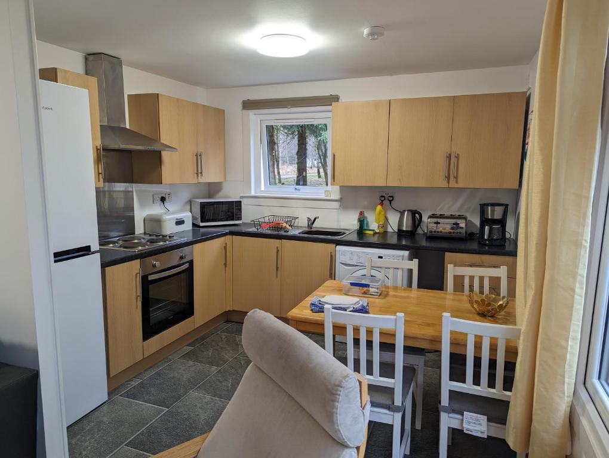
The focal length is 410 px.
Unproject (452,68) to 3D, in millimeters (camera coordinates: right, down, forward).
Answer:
(1292, -1407, 3617)

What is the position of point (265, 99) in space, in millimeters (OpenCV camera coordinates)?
(-407, -1365, 4367)

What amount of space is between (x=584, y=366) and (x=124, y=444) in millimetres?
2275

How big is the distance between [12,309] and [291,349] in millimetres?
1346

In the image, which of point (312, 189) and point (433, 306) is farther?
point (312, 189)

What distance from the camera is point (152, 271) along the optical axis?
3059 mm

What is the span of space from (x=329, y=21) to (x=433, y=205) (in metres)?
2.04

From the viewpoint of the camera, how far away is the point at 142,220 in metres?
3.79

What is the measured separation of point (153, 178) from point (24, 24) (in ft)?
6.35

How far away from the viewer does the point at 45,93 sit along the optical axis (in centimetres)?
217

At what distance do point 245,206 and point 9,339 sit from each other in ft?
9.79

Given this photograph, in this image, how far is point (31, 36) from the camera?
5.54 feet

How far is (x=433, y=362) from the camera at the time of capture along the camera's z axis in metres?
3.28

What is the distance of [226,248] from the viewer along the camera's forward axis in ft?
13.0

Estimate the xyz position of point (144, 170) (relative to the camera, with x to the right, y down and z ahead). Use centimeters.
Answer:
(-139, -51, 359)

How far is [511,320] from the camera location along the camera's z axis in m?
2.13

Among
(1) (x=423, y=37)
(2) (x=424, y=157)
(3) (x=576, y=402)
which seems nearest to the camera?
(3) (x=576, y=402)

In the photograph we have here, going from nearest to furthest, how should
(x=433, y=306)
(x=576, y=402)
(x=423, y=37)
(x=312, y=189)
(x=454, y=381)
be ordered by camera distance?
(x=576, y=402), (x=454, y=381), (x=433, y=306), (x=423, y=37), (x=312, y=189)

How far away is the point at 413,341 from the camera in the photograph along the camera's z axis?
6.39 ft

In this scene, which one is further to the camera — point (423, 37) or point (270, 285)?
point (270, 285)

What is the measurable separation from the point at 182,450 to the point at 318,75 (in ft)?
11.0

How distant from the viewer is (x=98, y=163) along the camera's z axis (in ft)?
9.10

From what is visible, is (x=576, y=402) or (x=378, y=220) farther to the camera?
(x=378, y=220)
